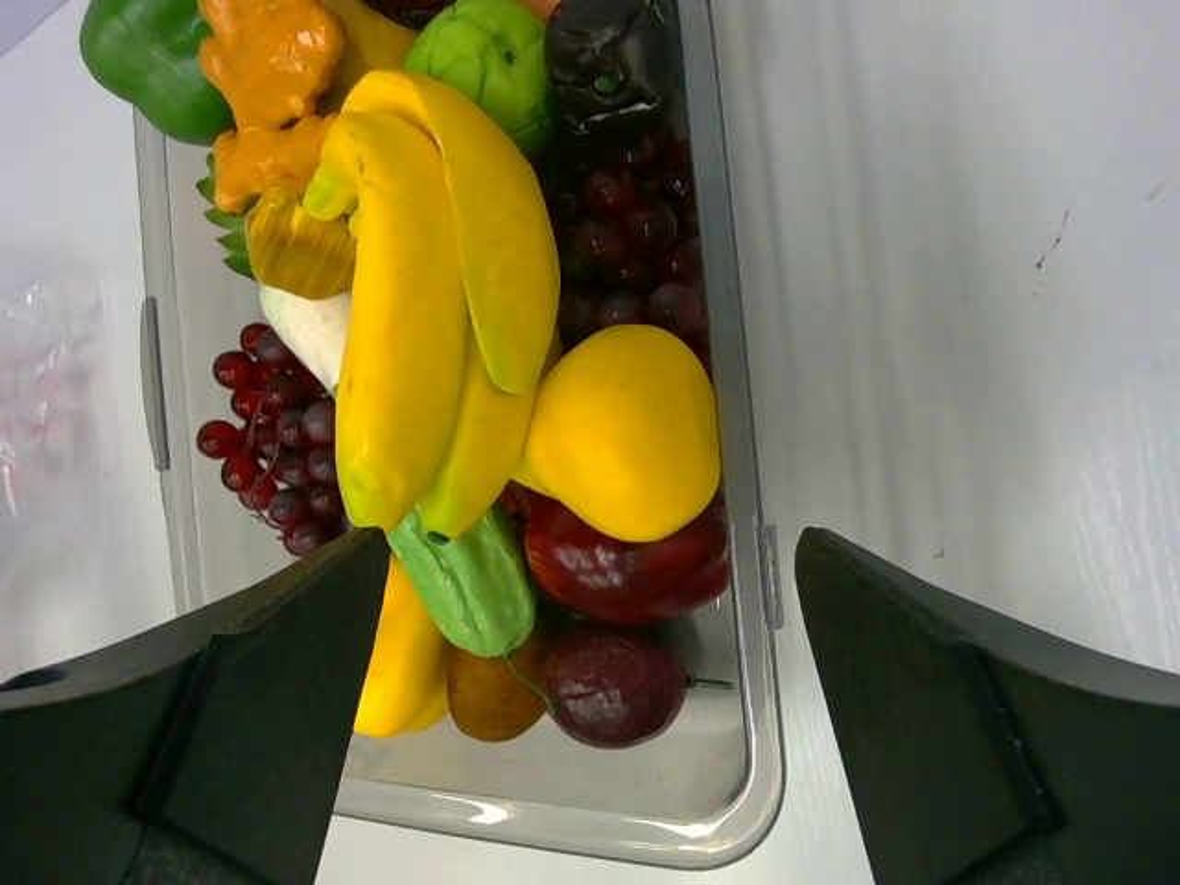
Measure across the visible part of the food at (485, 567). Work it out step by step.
Real size: about 4.5 cm
Edges: (424, 603), (520, 547)
Size in the image = sqrt((520 - 424)^2 + (603 - 547)^2) = 111 px
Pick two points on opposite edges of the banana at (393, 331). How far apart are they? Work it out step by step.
Real size: about 12.8 cm
Edges: (367, 114), (415, 502)
Size in the image = sqrt((415 - 367)^2 + (502 - 114)^2) = 391 px
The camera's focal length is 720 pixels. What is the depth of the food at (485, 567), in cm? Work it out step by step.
Distance = focal length * real size / size in the image = 720 * 4.5 / 111 = 29.2 cm
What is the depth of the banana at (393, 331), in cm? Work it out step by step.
Distance = focal length * real size / size in the image = 720 * 12.8 / 391 = 23.6 cm
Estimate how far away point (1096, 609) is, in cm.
27.5
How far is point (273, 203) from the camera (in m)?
0.283
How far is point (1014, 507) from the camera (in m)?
0.286
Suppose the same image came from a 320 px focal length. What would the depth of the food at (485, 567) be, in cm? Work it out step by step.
Distance = focal length * real size / size in the image = 320 * 4.5 / 111 = 13.0 cm
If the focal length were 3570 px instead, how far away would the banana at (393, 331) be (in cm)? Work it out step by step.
Distance = focal length * real size / size in the image = 3570 * 12.8 / 391 = 116.9 cm
